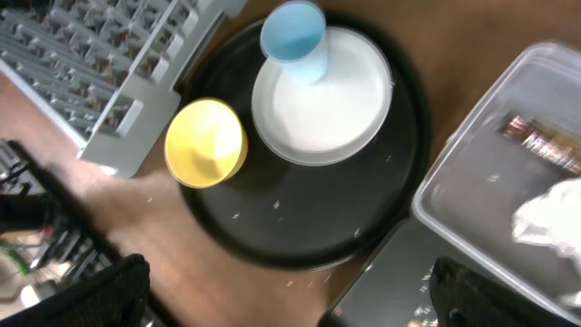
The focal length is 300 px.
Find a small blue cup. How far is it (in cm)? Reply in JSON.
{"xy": [293, 41], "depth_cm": 37.4}
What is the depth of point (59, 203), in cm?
50.1
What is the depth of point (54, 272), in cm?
49.7
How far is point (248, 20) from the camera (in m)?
0.469
